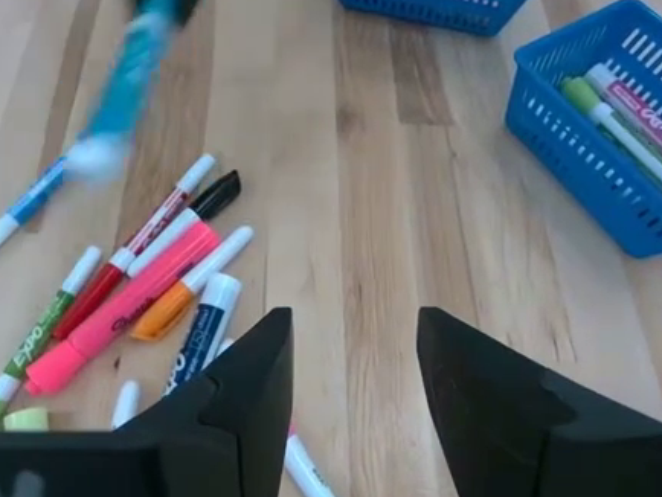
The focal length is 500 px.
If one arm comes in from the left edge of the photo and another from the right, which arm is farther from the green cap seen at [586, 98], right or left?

Left

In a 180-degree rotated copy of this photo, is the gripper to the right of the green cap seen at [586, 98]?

Yes

